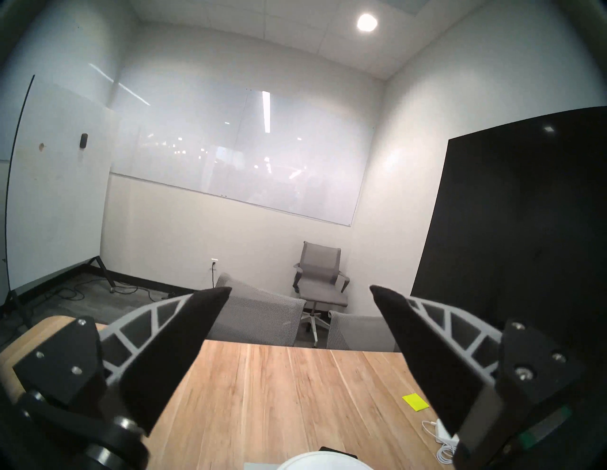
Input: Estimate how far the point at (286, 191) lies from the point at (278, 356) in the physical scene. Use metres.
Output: I'd say 1.977 m.
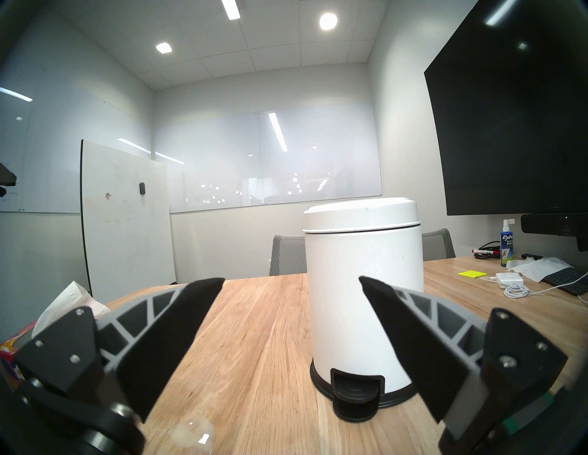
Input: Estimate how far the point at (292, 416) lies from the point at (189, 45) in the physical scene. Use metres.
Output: I'd say 3.254 m.
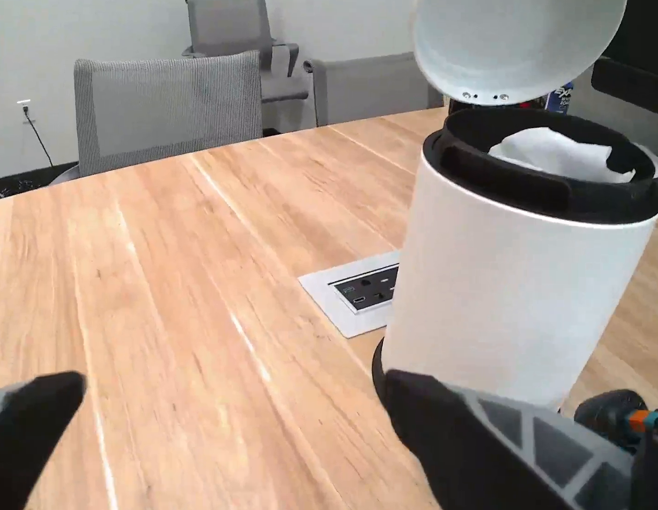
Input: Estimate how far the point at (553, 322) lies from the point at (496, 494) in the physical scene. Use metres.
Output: I'd say 0.254 m.
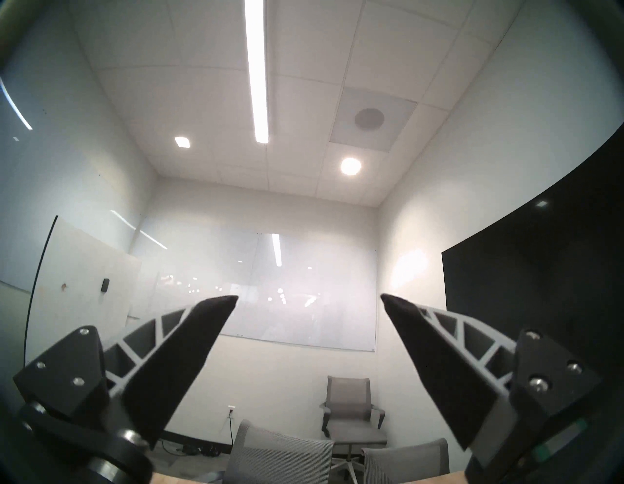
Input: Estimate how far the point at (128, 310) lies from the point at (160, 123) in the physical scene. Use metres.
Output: I'd say 1.983 m.
